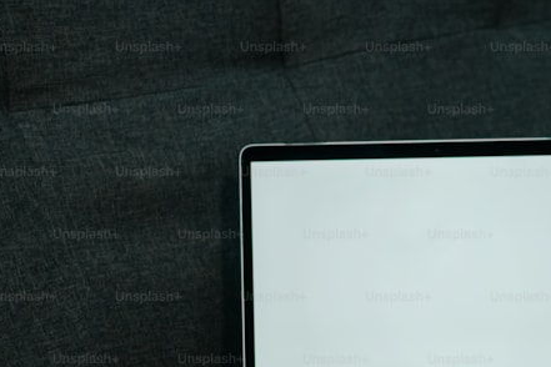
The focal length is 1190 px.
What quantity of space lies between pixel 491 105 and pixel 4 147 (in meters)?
0.56

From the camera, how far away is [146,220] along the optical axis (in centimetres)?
119

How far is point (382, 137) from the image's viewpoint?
1.31m

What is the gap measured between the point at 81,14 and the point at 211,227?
9.5 inches

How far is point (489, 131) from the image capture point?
1.38m

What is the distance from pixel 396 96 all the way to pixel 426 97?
4cm

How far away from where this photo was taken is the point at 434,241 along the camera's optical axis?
1162 mm

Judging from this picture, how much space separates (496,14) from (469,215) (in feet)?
1.17

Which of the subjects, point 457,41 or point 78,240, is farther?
point 457,41

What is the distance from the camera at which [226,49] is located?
4.13 ft

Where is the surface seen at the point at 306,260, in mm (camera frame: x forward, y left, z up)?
(1158, -30, -74)

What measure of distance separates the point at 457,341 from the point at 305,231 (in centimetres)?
18

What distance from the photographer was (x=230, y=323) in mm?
1222

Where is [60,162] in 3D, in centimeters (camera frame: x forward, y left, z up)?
(115, 20, 2)

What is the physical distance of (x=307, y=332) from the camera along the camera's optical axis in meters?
1.14

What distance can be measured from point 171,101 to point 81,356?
0.88 ft

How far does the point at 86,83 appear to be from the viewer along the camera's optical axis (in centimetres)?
119

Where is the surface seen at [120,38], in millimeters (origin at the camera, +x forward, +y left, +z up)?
(1202, 150, 142)

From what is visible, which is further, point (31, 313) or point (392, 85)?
point (392, 85)

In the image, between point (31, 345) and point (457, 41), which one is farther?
point (457, 41)

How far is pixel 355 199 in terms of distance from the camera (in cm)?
117
